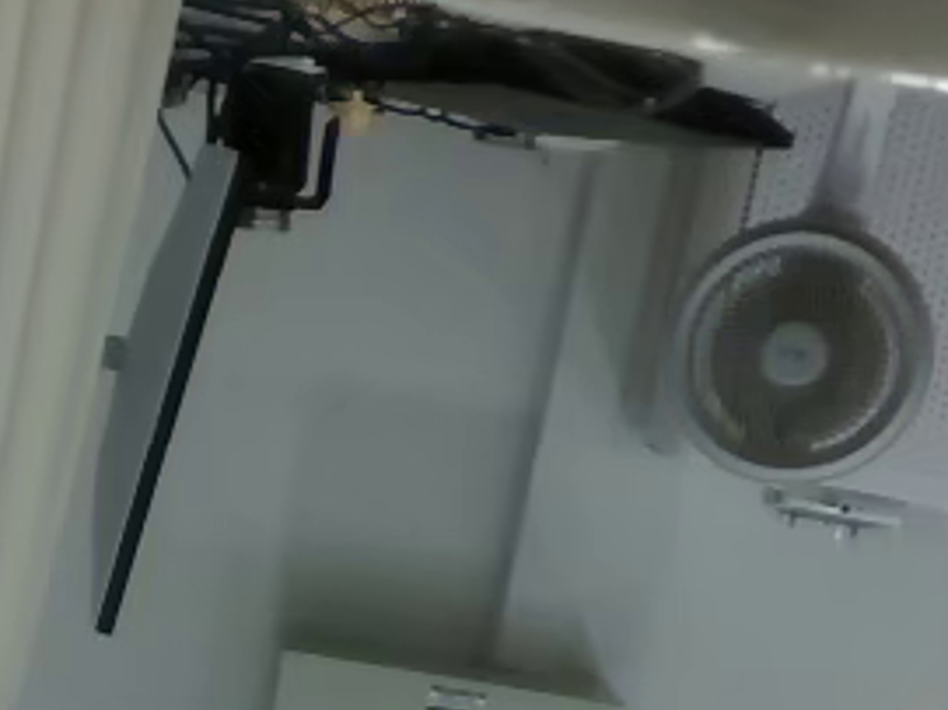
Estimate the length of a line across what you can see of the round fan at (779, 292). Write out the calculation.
Real size ≈ 25.9 cm
Edge pixels: (678, 310), (902, 271)
Size in the image = √((902 − 678)² + (310 − 271)²) = 227 px
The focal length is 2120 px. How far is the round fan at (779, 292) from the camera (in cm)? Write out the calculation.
Distance from the camera = focal length × real size / size in the image = 2120 × 25.9 / 227 = 241.9 cm
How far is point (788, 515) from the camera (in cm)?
310.4
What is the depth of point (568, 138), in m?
1.766
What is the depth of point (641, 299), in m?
3.062
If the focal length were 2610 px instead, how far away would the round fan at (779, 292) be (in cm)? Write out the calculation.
Distance from the camera = focal length × real size / size in the image = 2610 × 25.9 / 227 = 297.8 cm
